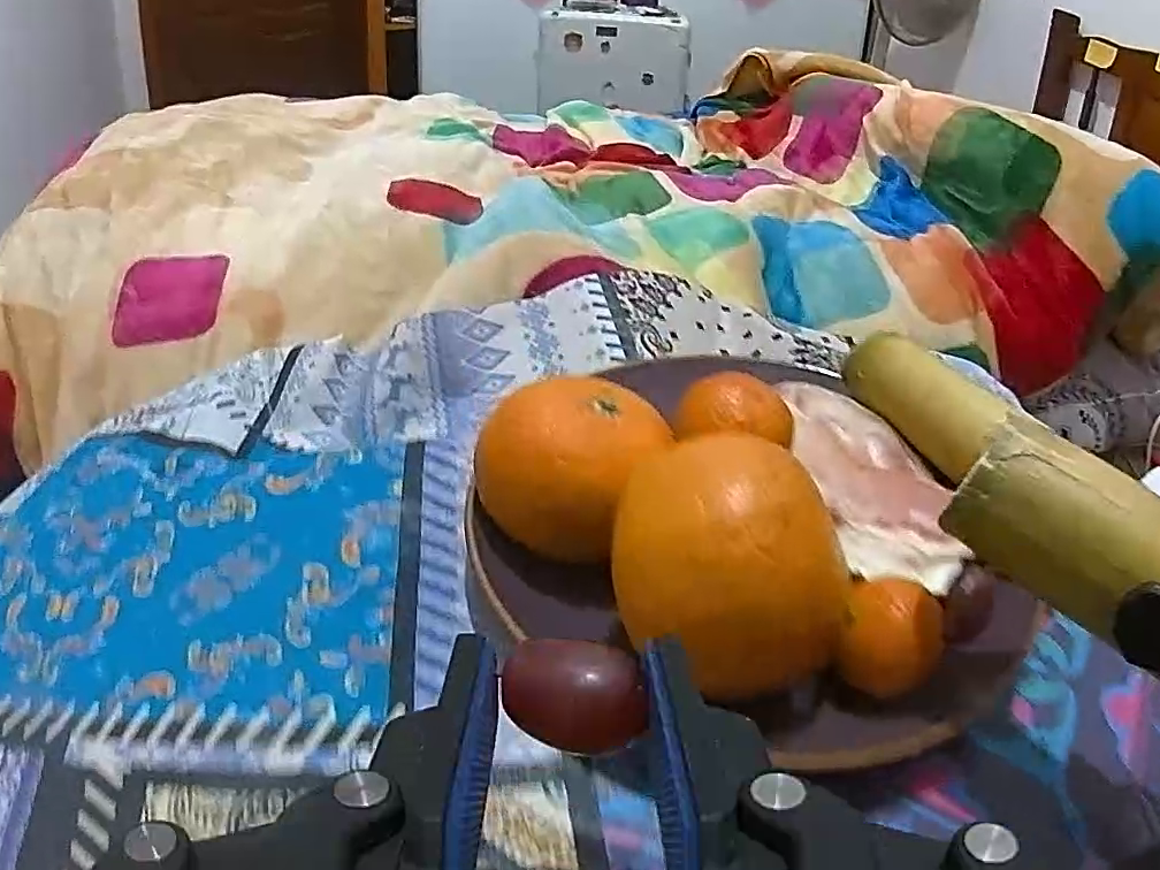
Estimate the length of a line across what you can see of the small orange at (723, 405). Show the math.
True span ≈ 3.4 cm
Edge pixels: (679, 403), (788, 410)
Span in pixels = √((788 − 679)² + (410 − 403)²) = 109 px
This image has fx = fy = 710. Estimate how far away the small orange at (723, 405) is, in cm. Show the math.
Distance from the camera = focal length × true span / span in pixels = 710 × 3.4 / 109 = 22.1 cm
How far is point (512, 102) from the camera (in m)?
1.793
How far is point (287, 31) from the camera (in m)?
1.963
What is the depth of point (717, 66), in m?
1.797
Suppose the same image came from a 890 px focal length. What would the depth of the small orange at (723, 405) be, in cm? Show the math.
Distance from the camera = focal length × true span / span in pixels = 890 × 3.4 / 109 = 27.8 cm
